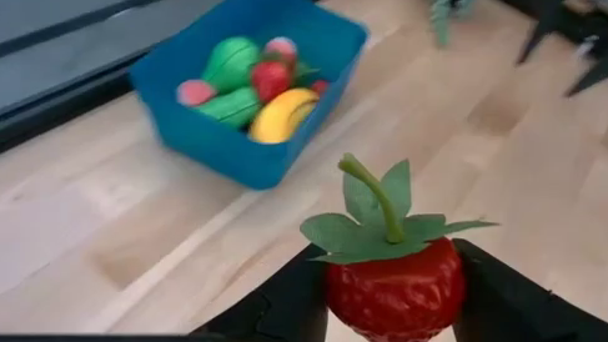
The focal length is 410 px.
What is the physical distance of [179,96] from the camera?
341mm

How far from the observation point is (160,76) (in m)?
0.320

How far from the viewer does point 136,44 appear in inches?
64.76

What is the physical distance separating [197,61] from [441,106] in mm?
252

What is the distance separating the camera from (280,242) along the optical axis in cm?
30.1

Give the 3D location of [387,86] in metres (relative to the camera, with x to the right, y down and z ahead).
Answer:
(0.092, -0.091, 0.437)

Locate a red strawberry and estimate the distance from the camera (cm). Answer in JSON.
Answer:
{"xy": [396, 292], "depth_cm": 7.9}

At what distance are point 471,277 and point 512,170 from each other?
355mm

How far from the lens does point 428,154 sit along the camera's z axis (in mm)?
384

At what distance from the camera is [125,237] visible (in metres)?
0.286

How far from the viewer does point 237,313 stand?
0.067m

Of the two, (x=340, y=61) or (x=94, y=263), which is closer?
(x=94, y=263)

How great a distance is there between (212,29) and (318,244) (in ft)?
1.007

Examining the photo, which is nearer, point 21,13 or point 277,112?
point 277,112

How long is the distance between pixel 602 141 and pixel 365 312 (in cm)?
50.2

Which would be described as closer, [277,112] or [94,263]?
[94,263]

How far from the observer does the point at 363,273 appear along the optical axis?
82 millimetres

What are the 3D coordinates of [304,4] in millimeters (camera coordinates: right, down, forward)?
(1, -158, 392)
